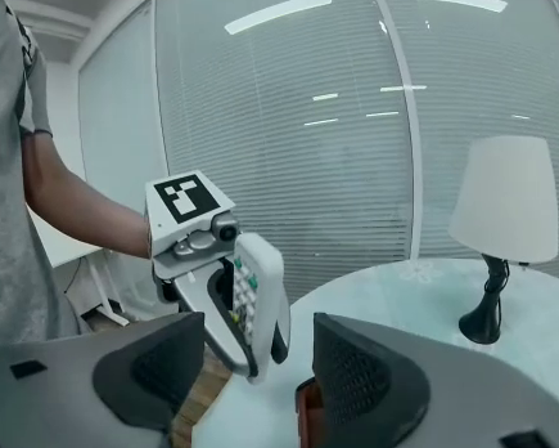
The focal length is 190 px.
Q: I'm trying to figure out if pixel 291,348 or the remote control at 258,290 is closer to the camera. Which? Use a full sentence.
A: Weighing pixel 291,348 against the remote control at 258,290 for camera distance, the nearer is the remote control at 258,290.
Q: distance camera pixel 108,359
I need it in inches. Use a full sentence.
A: The estimated depth of pixel 108,359 from the camera is 1.5 inches.
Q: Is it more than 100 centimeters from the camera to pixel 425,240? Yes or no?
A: No
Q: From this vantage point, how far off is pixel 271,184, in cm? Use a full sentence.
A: Seen from the camera, pixel 271,184 lies at a depth of 77.4 centimeters.
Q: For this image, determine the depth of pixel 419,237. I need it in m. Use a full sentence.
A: From where the picture was taken, pixel 419,237 is about 0.659 meters away.
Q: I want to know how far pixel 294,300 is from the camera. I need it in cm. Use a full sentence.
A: The z-distance from the camera to pixel 294,300 is 88.9 centimeters.
